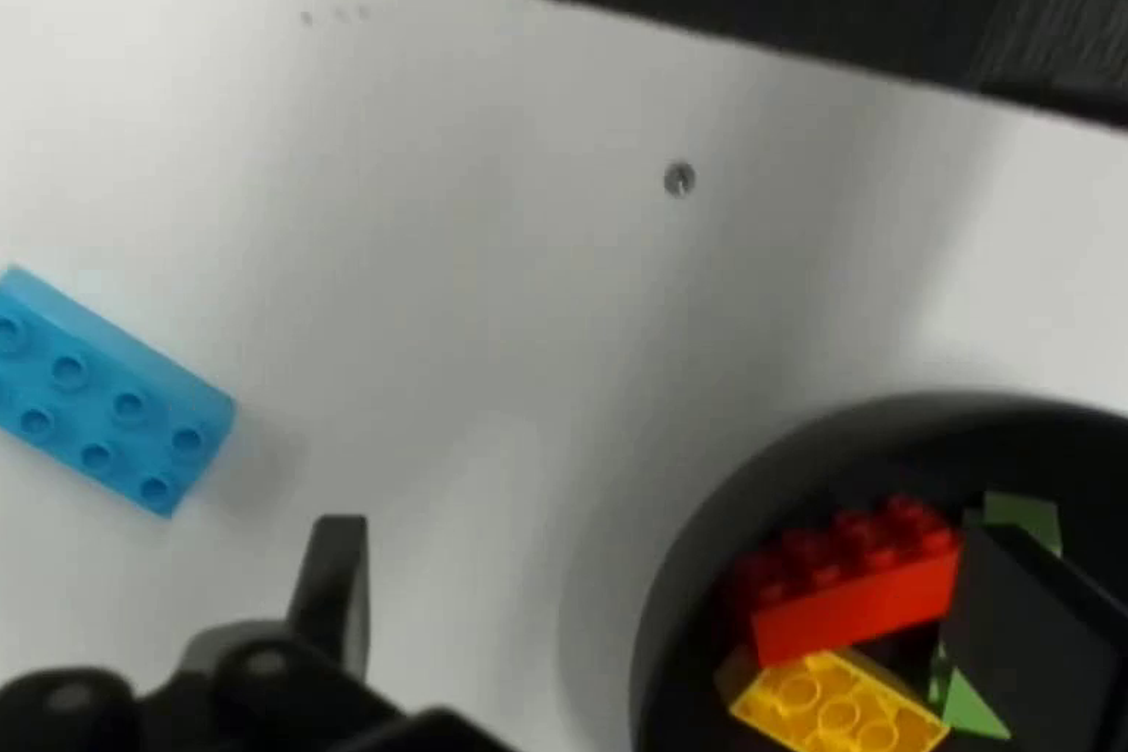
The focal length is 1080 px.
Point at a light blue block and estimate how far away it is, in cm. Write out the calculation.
Location: (88, 396)
Opposite edges: (51, 456), (125, 333)
Size in pixels = sqrt((125 - 51)^2 + (456 - 333)^2) = 144 px
Physical size ≈ 3.7 cm
Distance = focal length * physical size / size in pixels = 1080 * 3.7 / 144 = 27.8 cm
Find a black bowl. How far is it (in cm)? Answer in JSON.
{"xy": [741, 488], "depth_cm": 29.9}
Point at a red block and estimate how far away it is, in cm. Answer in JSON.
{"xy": [851, 604], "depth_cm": 29.2}
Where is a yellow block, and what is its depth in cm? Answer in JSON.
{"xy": [842, 721], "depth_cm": 31.8}
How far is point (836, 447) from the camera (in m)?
0.280
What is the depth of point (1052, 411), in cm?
26.0
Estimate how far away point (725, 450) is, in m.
0.310
